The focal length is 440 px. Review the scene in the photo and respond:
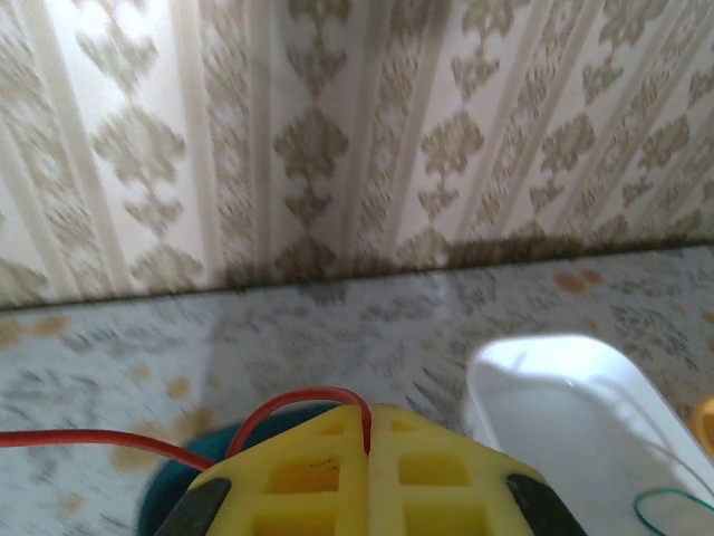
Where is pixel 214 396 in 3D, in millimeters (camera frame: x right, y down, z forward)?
(-125, 110, 371)

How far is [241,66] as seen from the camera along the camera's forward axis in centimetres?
33.0

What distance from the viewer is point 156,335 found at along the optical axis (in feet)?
1.341

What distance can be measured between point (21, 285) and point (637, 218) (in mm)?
728

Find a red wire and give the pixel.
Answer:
(299, 393)

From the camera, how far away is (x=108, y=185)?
364 mm

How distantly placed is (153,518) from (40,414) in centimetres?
16.7

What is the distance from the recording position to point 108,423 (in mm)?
342

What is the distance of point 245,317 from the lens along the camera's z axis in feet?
1.439

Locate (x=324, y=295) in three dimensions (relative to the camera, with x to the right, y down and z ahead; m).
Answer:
(-0.040, 0.029, 0.475)

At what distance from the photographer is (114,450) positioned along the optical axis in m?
0.327

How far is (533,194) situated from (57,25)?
46.6 cm

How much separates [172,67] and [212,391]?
0.261 metres

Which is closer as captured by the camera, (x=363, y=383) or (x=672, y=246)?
(x=363, y=383)

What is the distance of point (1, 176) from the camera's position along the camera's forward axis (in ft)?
1.105

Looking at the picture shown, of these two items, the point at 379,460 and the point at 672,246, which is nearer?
the point at 379,460

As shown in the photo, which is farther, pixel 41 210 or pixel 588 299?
pixel 588 299

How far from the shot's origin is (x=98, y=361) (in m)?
0.381
